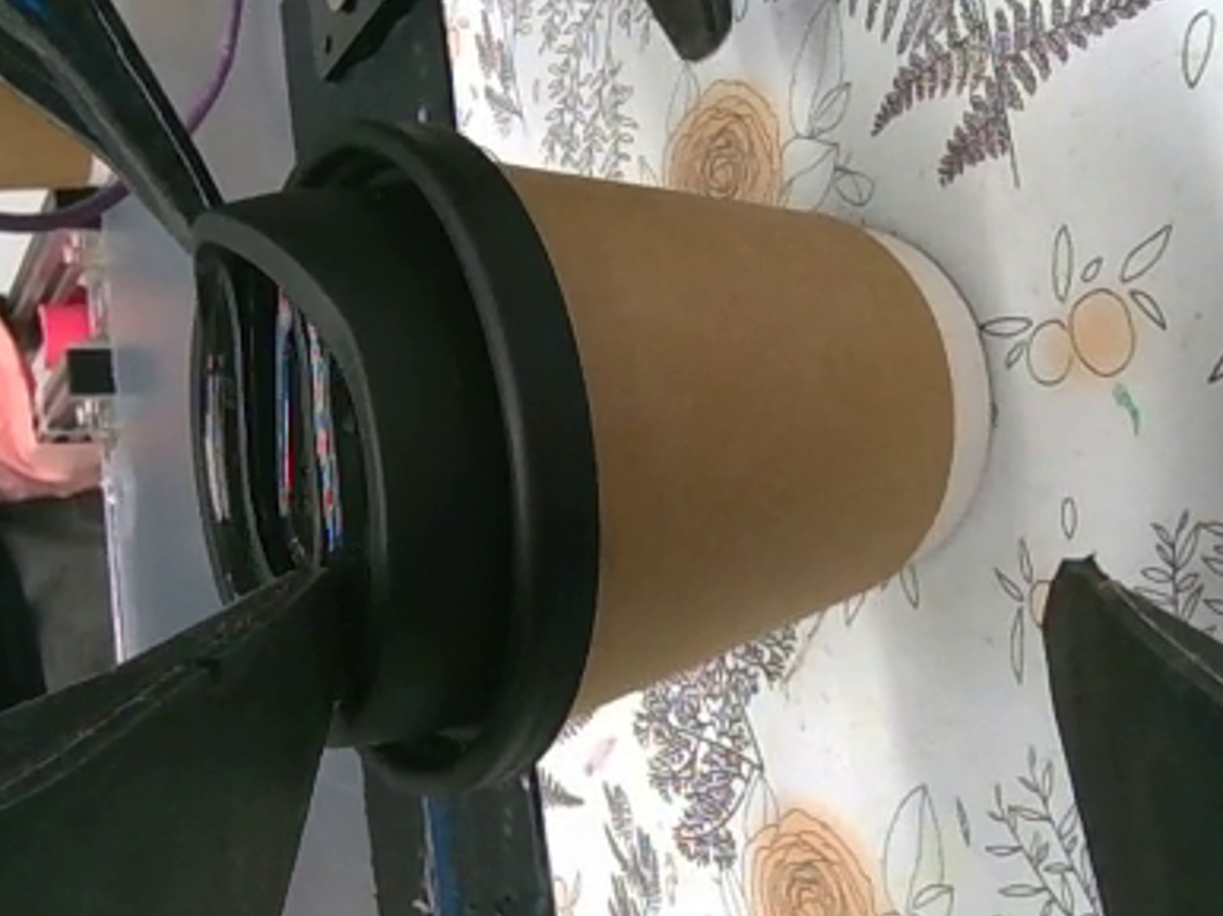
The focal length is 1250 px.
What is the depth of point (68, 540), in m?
1.076
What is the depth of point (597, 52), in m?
0.293
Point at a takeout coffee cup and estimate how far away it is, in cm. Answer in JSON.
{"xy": [647, 426], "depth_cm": 14.6}
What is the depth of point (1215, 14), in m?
0.166
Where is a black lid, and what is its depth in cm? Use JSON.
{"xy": [400, 239], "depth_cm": 14.3}
